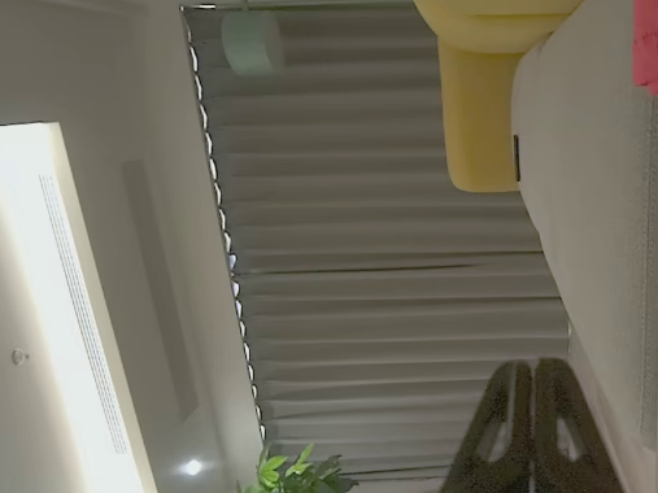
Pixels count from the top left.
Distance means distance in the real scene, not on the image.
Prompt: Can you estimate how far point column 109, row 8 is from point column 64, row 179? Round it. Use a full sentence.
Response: Between point column 64, row 179 and point column 109, row 8, the distance is 1.1m.

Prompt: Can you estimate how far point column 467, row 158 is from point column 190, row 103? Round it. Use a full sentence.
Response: Between point column 190, row 103 and point column 467, row 158, the distance is 1.9m.

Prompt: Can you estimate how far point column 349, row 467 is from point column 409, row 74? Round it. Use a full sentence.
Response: Between point column 409, row 74 and point column 349, row 467, the distance is 2.7m.

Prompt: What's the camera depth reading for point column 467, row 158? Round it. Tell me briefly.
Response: Point column 467, row 158 sits 3.0m from the camera.

